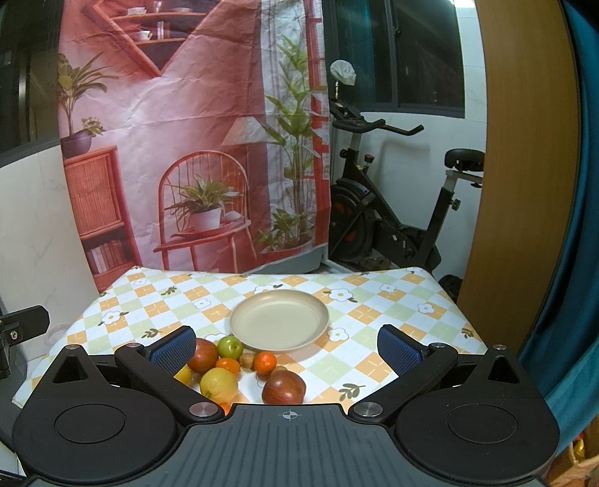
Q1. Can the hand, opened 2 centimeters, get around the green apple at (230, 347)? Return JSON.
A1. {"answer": false}

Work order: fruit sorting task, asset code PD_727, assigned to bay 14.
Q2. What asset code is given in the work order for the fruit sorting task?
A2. The asset code is PD_727.

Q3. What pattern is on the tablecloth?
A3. Coloured checks with white flowers and leaves

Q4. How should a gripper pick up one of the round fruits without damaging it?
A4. Close the jaws gently around its middle and lift it slowly so it isn't bruised or dropped.

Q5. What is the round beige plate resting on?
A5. The plate is resting on the table covered with a patterned tablecloth.

